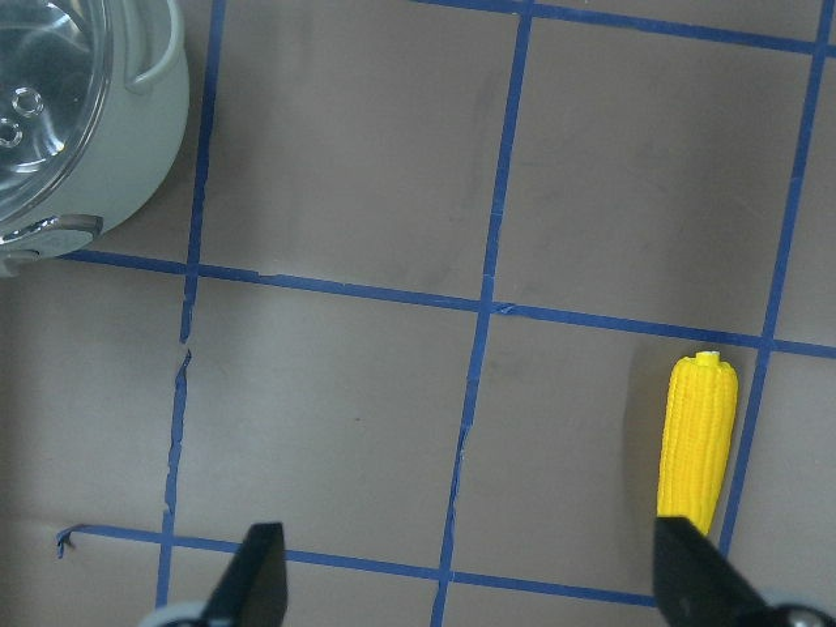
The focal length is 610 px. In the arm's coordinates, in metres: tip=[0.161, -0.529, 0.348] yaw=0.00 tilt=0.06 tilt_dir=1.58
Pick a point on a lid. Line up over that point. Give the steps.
Lid: pixel (54, 42)
Where the gripper would land: (439, 365)
Error right in the picture ~ -0.258 m
Error up in the picture ~ 0.237 m
Picture right, in the arm's axes = (cos(yaw), sin(yaw)) = (cos(0.00), sin(0.00)) = (1.000, 0.000)
Picture up, in the arm's axes = (-sin(yaw), cos(yaw)) = (0.000, 1.000)
Move = error right * picture right + error up * picture up = -0.258 * (1.000, 0.000) + 0.237 * (0.000, 1.000) = (-0.258, 0.237) m
Goal = tip + move = (0.161, -0.529) + (-0.258, 0.237) = (-0.097, -0.292) m
Distance to move = sqrt((-0.258)**2 + 0.237**2) = 0.350 m
Lined up to begin with (within 0.02 m)? 0.350 >= 0.02, so no
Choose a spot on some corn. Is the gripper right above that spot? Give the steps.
Corn: pixel (703, 382)
Where the gripper would land: (439, 365)
Error right in the picture ~ 0.200 m
Error up in the picture ~ -0.012 m
Picture right, in the arm's axes = (cos(yaw), sin(yaw)) = (cos(0.00), sin(0.00)) = (1.000, 0.000)
Picture up, in the arm's axes = (-sin(yaw), cos(yaw)) = (0.000, 1.000)
Move = error right * picture right + error up * picture up = 0.200 * (1.000, 0.000) + (-0.012) * (0.000, 1.000) = (0.200, -0.012) m
Goal = tip + move = (0.161, -0.529) + (0.200, -0.012) = (0.361, -0.541) m
Distance to move = sqrt(0.200**2 + (-0.012)**2) = 0.200 m
Lined up (within 0.02 m)? 0.200 >= 0.02, so no
